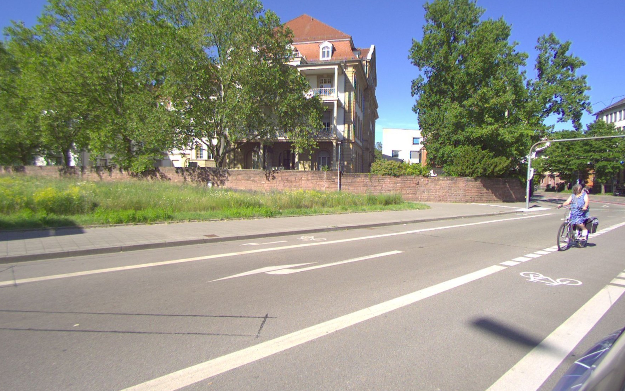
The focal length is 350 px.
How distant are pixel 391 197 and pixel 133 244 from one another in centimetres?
1696

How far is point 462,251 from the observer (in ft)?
28.0

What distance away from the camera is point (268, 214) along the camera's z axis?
46.5 ft

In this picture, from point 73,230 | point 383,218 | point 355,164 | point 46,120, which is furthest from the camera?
point 355,164

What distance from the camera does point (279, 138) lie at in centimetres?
4117

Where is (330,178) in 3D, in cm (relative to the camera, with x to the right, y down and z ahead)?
(155, -143, 3010)

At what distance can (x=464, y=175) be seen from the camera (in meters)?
33.6

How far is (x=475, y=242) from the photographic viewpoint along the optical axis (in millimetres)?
10160

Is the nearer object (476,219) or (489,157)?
(476,219)

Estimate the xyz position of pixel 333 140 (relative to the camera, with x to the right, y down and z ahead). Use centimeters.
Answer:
(234, -599, 3966)

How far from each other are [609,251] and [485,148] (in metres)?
26.0

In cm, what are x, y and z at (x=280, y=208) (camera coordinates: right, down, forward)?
(-151, 60, 1655)

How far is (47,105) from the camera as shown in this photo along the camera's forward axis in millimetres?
30227

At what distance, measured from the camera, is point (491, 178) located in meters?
33.4

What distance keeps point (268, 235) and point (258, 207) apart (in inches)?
178

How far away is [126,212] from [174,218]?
1.49 m

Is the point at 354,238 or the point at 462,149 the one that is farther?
the point at 462,149

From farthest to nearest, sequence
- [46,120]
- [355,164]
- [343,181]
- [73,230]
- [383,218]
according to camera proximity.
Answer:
[355,164]
[46,120]
[343,181]
[383,218]
[73,230]

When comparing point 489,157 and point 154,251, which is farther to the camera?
point 489,157

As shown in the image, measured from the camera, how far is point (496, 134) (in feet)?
102

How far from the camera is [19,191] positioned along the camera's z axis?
11.7 meters

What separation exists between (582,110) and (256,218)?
32.1 metres

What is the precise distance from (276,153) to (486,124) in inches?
931
